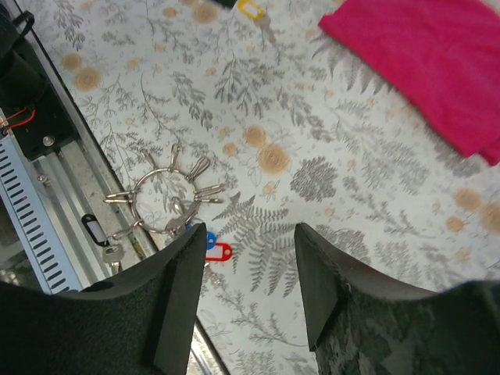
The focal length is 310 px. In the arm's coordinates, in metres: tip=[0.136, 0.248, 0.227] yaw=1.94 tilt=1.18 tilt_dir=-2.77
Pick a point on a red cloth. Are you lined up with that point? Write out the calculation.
Red cloth: at (434, 48)
Going straight down, the gripper lands at: (256, 263)
Gap right in the image: about 0.254 m
Gap up in the image: about 0.292 m
Image right, in the arm's axes = (cos(yaw), sin(yaw)) = (cos(1.94), sin(1.94)) = (-0.361, 0.933)
Image up, in the arm's axes = (-sin(yaw), cos(yaw)) = (-0.933, -0.361)
Move = gap right * image right + gap up * image up = 0.254 * (-0.361, 0.933) + 0.292 * (-0.933, -0.361) = (-0.364, 0.132) m
Goal = tip + move = (0.136, 0.248) + (-0.364, 0.132) = (-0.228, 0.380) m
Distance to move = sqrt((-0.364)^2 + 0.132^2) = 0.387 m
Lined up (within 0.02 m)? 0.387 >= 0.02, so no
